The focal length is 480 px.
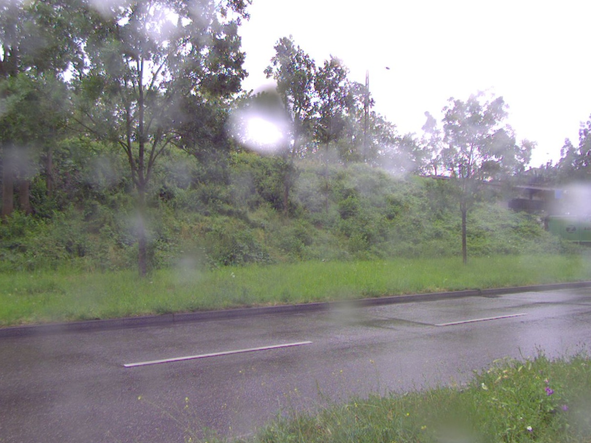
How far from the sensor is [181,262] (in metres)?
16.1

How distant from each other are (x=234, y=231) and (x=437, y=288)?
755 centimetres

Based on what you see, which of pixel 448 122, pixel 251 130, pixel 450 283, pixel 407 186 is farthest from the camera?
pixel 251 130

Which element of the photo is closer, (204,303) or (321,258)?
(204,303)

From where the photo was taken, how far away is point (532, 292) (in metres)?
17.8

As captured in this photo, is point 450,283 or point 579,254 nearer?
point 450,283

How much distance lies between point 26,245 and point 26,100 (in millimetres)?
6807

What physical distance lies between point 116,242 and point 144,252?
163 inches

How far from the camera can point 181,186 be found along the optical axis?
72.1 ft

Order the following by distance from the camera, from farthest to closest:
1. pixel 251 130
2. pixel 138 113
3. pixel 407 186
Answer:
1. pixel 251 130
2. pixel 407 186
3. pixel 138 113

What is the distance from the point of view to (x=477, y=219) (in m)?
33.1

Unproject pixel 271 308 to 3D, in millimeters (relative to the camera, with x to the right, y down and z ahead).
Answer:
(-564, 1886, 10861)

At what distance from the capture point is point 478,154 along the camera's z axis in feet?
69.6

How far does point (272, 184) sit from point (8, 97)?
15.5 metres

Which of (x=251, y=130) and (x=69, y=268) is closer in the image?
(x=69, y=268)

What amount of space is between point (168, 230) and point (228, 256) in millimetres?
3180

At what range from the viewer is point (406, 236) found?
26.3m

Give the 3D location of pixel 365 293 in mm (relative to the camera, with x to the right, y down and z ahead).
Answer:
(1808, 1822, 12826)

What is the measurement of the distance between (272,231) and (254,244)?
2157 millimetres

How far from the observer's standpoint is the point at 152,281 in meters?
12.7

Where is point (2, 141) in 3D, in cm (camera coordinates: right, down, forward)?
(-1042, -274, 1608)

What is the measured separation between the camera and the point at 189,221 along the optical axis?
781 inches

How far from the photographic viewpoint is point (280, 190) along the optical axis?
2464 centimetres
